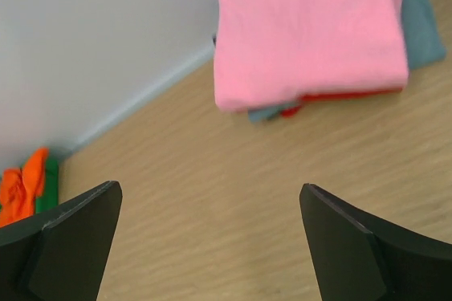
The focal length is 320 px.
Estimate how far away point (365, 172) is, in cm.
39.6
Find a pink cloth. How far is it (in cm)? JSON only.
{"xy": [307, 27], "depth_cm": 37.4}
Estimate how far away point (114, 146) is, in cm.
73.5
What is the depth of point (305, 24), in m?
0.38
